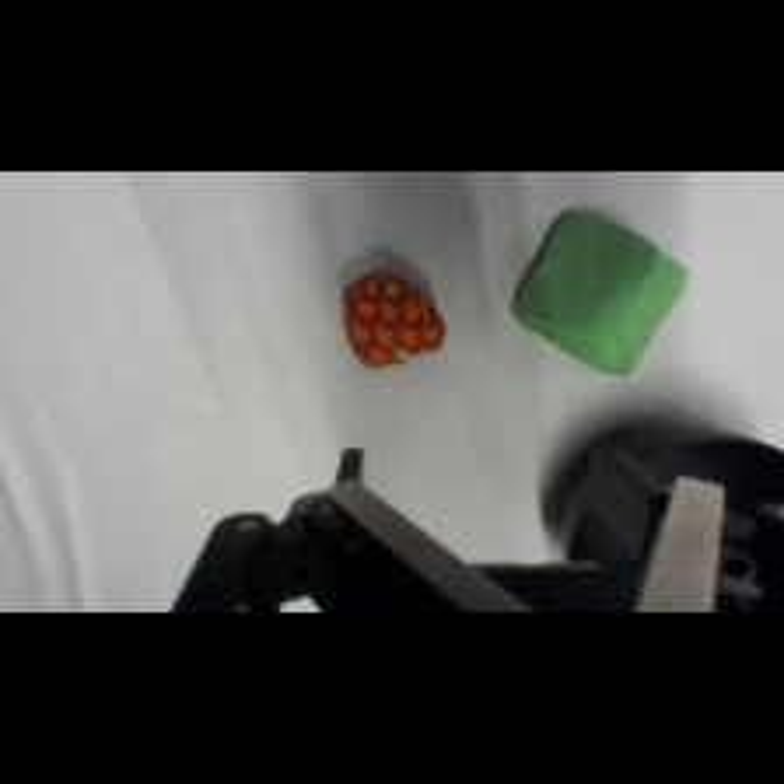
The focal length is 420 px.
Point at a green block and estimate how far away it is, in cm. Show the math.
Location: (600, 292)
Edge pixels: (538, 253), (657, 327)
Size in the image = sqrt((657 - 538)**2 + (327 - 253)**2) = 140 px
Real size ~ 9.4 cm
Depth = focal length * real size / size in the image = 420 * 9.4 / 140 = 28.2 cm
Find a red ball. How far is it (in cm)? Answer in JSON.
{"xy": [393, 320], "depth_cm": 25.6}
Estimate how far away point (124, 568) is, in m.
0.390
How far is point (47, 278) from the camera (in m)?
0.299
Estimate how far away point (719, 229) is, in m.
0.285
